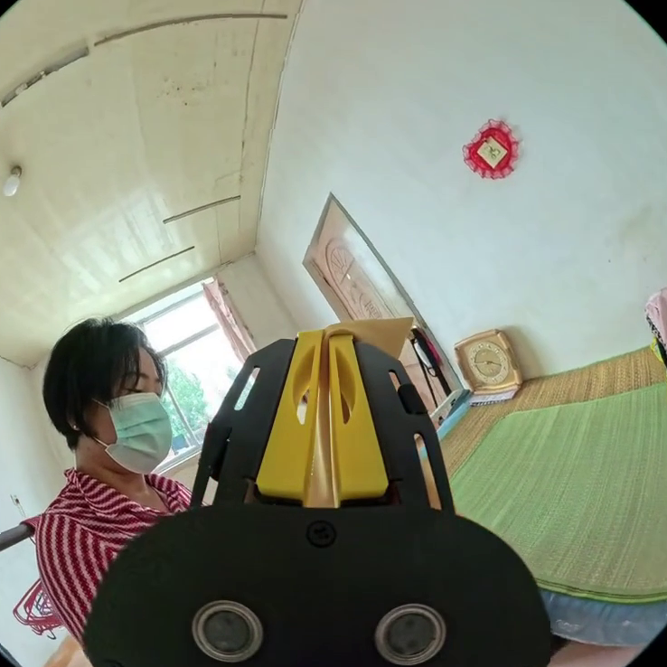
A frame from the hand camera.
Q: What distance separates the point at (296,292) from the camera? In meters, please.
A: approximately 3.501 meters
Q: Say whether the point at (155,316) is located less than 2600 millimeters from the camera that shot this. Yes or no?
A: no
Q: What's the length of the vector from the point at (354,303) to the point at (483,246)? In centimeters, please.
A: approximately 156.6 centimeters
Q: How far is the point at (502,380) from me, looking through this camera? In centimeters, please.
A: approximately 142.0 centimeters
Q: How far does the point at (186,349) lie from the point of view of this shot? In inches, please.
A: approximately 137.8 inches
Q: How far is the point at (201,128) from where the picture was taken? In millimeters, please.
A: approximately 1624 millimeters
